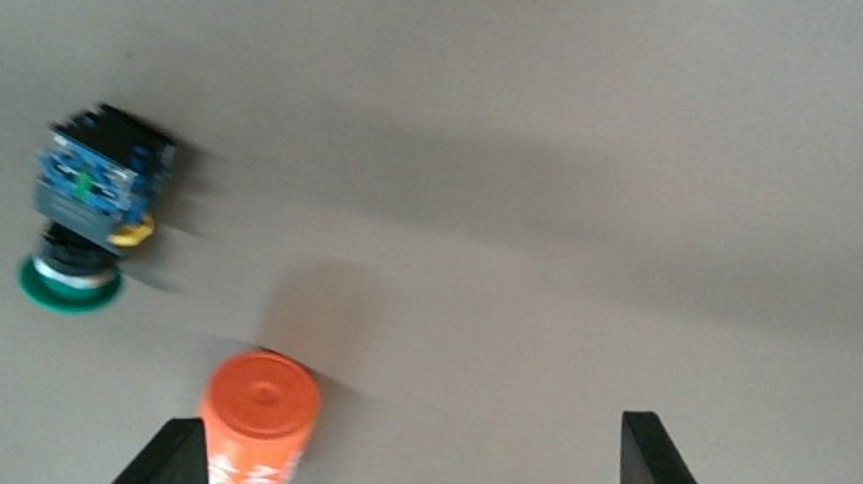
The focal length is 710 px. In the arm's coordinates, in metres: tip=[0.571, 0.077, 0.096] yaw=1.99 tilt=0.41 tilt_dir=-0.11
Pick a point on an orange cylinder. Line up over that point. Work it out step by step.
Orange cylinder: at (261, 401)
Going straight down, the gripper lands at: (495, 214)
Offset right in the picture ≈ -0.092 m
Offset up in the picture ≈ -0.082 m
Picture right, in the arm's axes = (cos(yaw), sin(yaw)) = (cos(1.99), sin(1.99)) = (-0.407, 0.913)
Picture up, in the arm's axes = (-sin(yaw), cos(yaw)) = (-0.913, -0.407)
Move = offset right × picture right + offset up × picture up = -0.092 × (-0.407, 0.913) + (-0.082) × (-0.913, -0.407) = (0.112, -0.051) m
Target = tip + move = (0.571, 0.077) + (0.112, -0.051) = (0.683, 0.026) m
Distance to move = √(0.112² + (-0.051)²) = 0.123 m
Already lined up (within 0.02 m)? 0.123 ≥ 0.02, so no
